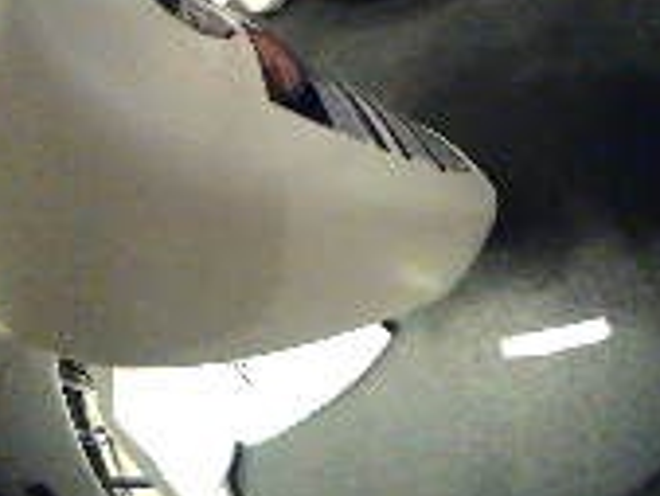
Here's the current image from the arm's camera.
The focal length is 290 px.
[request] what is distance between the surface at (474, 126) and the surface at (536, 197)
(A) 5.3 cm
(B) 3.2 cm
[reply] A
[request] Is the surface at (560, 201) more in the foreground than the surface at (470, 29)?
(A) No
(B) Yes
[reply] B
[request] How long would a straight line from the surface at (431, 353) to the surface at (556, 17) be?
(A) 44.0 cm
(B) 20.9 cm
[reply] B
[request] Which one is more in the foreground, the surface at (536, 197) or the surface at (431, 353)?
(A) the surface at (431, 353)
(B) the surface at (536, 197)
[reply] B
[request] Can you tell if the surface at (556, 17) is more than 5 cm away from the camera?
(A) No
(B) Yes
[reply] B
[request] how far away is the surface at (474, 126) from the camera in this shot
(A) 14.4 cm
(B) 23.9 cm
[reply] A
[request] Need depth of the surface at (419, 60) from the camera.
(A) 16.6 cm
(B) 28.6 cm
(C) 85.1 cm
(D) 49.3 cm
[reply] A
